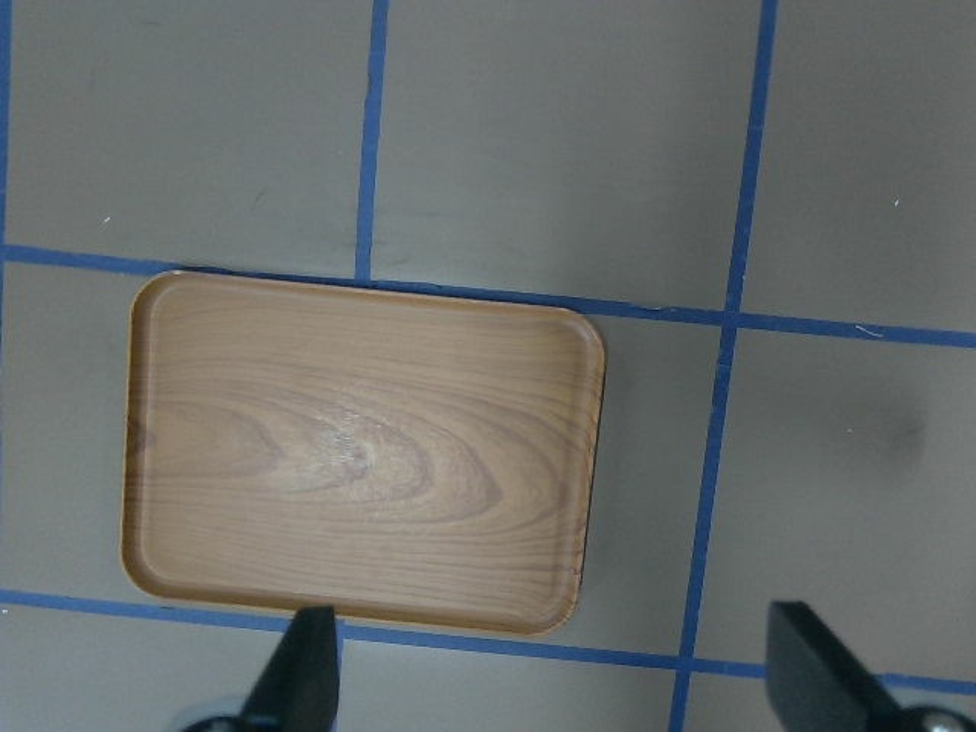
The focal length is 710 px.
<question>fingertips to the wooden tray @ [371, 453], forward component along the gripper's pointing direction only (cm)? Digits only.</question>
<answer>31.5</answer>
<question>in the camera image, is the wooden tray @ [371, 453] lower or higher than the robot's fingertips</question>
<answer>higher</answer>
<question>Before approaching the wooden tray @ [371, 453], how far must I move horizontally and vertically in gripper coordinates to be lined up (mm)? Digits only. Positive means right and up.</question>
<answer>-97, -36</answer>
